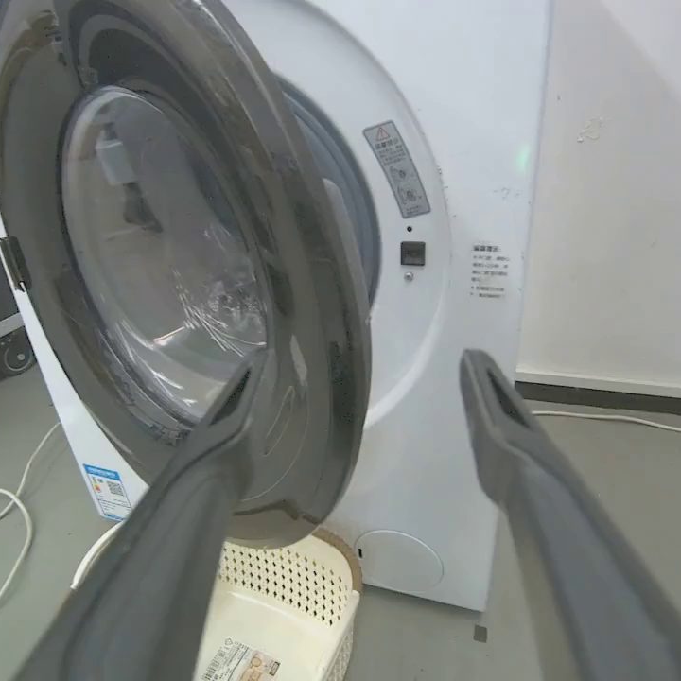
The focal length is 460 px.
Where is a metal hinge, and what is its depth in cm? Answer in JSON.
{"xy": [10, 247], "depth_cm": 50.0}
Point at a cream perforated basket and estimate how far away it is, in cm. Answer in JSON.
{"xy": [288, 589], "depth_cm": 61.1}
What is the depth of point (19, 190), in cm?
47.2
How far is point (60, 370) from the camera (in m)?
0.615
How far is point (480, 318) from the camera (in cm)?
40.7
